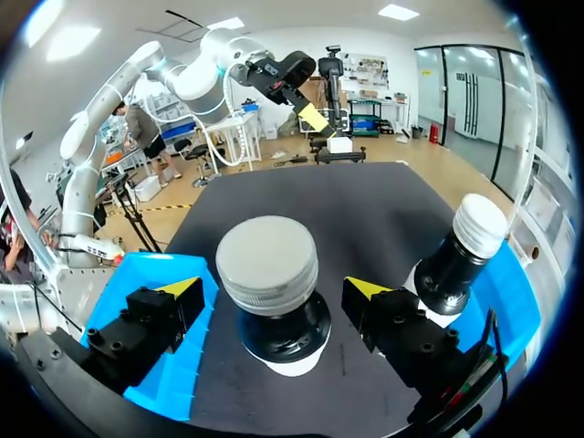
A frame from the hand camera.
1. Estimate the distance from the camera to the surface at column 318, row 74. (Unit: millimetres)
Close to 3254 mm.
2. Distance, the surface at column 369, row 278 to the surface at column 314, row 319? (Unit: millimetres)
About 207 mm, straight-line.
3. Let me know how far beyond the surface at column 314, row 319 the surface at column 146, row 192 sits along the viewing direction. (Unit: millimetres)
About 2171 mm further away.
